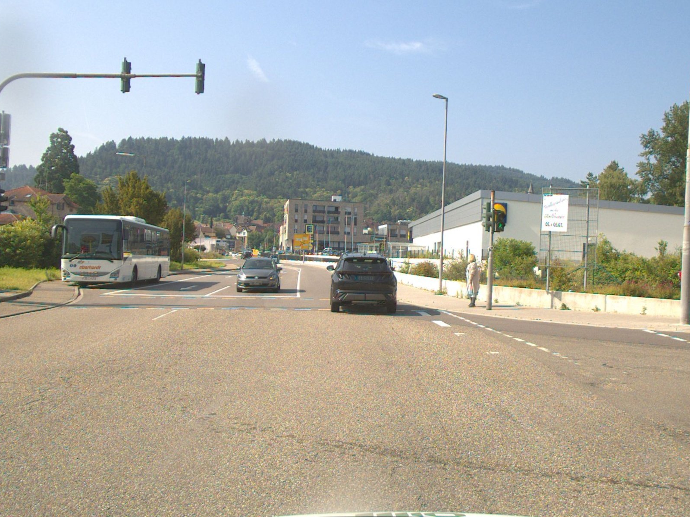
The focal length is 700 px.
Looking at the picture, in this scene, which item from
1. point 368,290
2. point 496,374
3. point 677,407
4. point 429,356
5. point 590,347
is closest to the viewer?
point 677,407

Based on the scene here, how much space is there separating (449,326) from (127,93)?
11.9 m

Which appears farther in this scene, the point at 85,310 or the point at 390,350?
the point at 85,310

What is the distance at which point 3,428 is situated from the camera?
20.5ft

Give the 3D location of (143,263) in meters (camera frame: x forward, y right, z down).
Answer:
(34.44, -9.81, 0.25)

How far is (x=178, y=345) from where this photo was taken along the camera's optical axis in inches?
474

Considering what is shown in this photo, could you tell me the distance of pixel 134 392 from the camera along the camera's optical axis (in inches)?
304

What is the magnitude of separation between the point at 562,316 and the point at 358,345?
325 inches

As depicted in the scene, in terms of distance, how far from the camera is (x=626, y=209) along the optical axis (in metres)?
70.7

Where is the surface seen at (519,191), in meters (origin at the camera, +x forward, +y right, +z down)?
(70.11, 17.73, -6.44)

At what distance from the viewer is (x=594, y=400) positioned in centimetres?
785

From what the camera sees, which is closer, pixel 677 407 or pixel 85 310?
pixel 677 407

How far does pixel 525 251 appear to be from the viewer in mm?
56716

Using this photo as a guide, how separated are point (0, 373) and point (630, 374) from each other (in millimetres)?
8474

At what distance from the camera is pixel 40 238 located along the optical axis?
137ft

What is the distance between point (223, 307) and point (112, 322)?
5114 millimetres

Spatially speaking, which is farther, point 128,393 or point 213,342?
point 213,342

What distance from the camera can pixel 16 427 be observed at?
6.29 meters

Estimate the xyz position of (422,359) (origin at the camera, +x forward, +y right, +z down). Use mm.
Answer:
(10864, 1210, 1499)

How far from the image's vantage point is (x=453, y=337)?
13.8 m

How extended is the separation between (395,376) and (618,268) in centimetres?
3844

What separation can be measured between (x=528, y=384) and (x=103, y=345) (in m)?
7.14

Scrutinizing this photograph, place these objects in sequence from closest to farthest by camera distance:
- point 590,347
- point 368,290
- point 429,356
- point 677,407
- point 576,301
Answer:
point 677,407
point 429,356
point 590,347
point 368,290
point 576,301
